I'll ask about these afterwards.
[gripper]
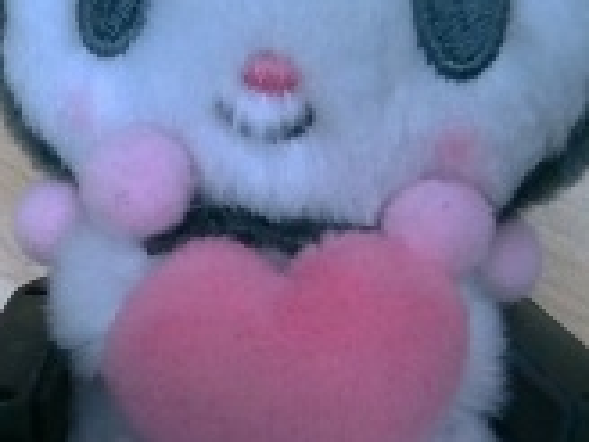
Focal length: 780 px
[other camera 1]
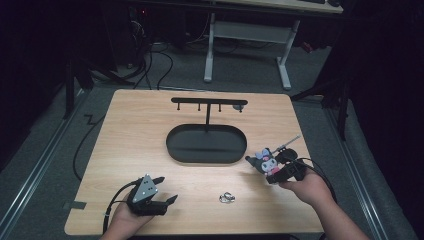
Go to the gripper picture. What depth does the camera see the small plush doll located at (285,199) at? 2.4in
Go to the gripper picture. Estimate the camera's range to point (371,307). 2.2in
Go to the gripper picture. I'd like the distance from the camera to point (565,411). 2.9in
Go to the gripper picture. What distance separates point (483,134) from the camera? 2.5in
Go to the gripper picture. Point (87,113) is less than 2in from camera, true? No
